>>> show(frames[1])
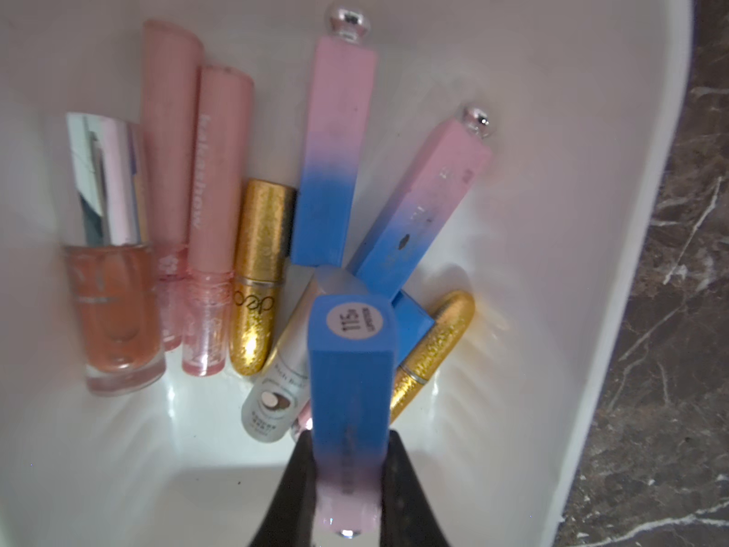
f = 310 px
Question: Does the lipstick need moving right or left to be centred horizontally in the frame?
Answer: right

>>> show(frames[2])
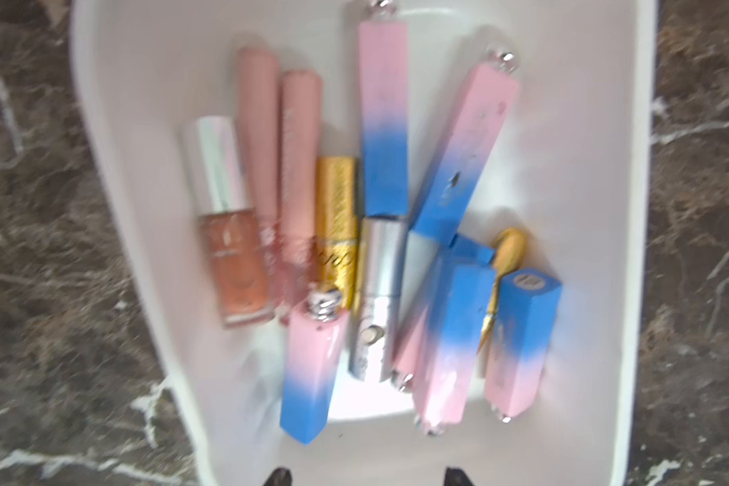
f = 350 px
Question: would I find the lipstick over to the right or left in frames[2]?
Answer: right

